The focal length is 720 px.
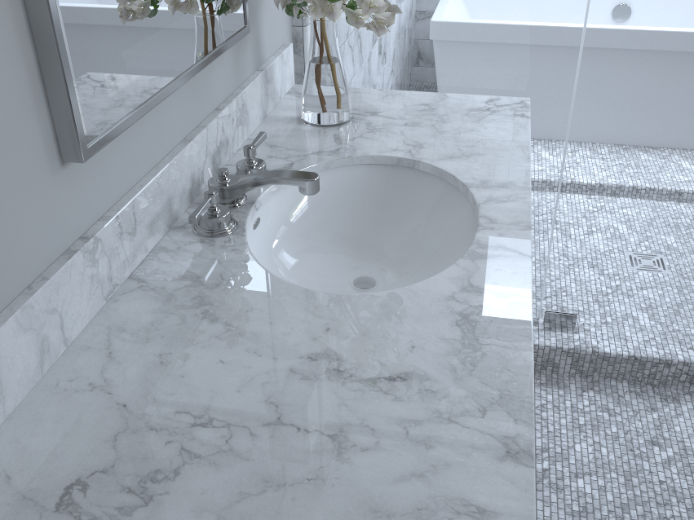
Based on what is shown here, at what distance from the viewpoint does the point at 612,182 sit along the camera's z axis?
4.33 meters

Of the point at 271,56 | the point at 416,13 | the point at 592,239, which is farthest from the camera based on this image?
the point at 416,13

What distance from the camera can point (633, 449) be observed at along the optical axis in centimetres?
198

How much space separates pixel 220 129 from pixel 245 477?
843 millimetres

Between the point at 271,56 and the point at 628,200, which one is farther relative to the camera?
the point at 628,200

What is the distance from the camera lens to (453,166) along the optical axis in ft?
4.84

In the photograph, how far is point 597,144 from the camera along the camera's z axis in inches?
185

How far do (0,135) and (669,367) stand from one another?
76.5 inches

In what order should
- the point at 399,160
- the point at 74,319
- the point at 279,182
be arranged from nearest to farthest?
the point at 74,319 → the point at 279,182 → the point at 399,160

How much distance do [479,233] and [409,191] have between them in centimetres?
30

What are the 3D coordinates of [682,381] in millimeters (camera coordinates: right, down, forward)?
(1009, 367, 2164)

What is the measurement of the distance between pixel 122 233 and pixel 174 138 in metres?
0.26

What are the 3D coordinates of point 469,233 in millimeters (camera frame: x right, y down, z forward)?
(225, -49, 1328)

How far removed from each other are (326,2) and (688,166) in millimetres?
3602

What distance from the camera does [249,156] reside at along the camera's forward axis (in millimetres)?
1403

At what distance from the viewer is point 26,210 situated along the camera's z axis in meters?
0.90

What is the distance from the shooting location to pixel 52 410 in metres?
0.88

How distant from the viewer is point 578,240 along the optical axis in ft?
13.4

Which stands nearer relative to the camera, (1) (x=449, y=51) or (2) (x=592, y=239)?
(2) (x=592, y=239)

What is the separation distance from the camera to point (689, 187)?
4.23 meters

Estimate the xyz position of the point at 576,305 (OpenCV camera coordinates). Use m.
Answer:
(1.21, 0.24, 3.82)

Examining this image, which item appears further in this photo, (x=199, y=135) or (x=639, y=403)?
(x=639, y=403)

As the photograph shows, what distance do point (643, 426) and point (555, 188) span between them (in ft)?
8.59
